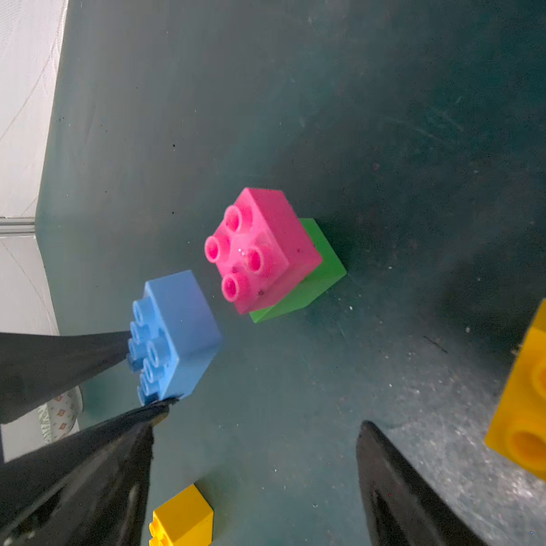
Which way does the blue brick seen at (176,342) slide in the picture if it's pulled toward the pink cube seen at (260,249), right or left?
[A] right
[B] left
A
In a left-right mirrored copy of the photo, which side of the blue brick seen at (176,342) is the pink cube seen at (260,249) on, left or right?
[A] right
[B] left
B
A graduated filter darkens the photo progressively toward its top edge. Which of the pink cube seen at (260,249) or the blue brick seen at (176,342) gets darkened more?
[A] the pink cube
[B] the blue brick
A
